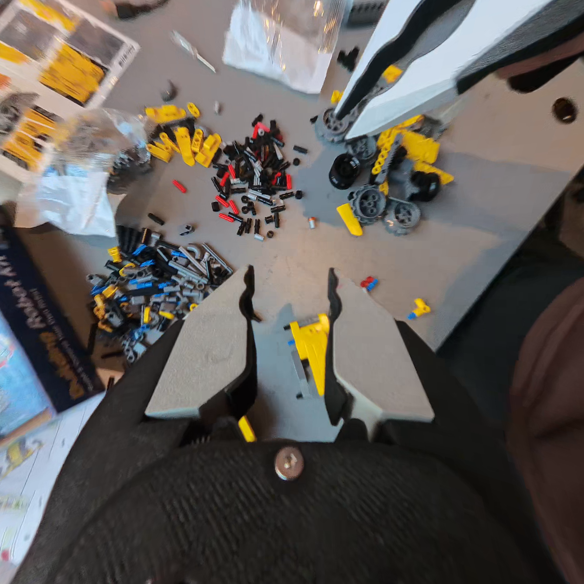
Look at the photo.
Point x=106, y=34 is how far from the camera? approx. 26.5 centimetres
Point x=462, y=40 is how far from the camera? approx. 11.7 centimetres
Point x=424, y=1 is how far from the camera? approx. 12.6 centimetres
